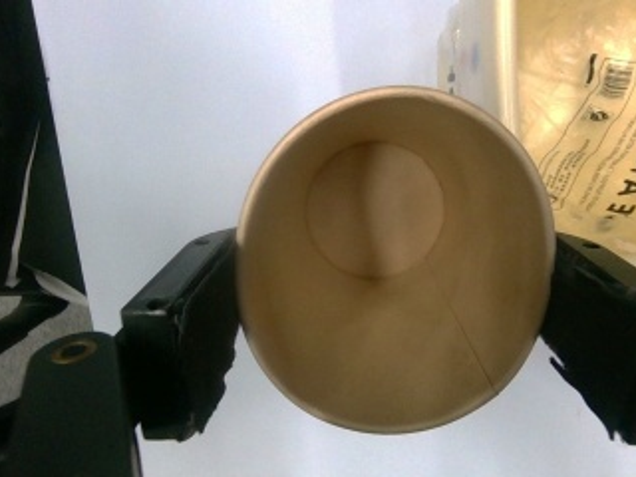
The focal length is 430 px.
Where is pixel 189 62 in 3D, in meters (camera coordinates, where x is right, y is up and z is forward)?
(-0.090, 0.124, 0.310)

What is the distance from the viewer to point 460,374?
100 millimetres

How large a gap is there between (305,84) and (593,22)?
20.1cm

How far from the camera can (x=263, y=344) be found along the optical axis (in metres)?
0.092

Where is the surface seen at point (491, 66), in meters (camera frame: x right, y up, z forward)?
(0.069, 0.068, 0.166)

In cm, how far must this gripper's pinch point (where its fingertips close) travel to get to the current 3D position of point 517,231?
3.5

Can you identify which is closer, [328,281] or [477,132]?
[477,132]

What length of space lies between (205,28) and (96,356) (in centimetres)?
29.4

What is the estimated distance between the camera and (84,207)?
13.02 inches

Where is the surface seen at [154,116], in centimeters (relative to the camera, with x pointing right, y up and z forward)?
(-11.7, 8.8, 31.8)

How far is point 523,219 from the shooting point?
0.302 feet

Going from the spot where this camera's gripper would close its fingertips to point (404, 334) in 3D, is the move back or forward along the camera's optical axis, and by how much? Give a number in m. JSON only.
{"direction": "forward", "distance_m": 0.021}

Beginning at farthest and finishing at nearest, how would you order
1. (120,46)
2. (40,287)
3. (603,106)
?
(40,287)
(120,46)
(603,106)

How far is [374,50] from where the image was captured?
0.300 m

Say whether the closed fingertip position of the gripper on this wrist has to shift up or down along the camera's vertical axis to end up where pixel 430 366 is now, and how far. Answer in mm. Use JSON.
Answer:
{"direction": "down", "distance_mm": 27}

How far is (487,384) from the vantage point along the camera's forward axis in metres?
0.092

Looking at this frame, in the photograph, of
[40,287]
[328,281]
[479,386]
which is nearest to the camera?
[479,386]

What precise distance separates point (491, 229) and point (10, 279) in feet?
1.416

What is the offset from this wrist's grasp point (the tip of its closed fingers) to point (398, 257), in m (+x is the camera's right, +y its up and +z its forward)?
(0.016, -0.001, 0.060)

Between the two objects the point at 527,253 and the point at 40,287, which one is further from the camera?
the point at 40,287

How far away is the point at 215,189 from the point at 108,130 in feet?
0.288

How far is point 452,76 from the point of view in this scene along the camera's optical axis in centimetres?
25.0

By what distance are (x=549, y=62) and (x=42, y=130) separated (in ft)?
1.242

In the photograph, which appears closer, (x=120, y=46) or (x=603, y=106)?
(x=603, y=106)

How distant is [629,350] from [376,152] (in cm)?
11.0

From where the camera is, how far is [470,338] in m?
0.112

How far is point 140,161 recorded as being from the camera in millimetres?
323
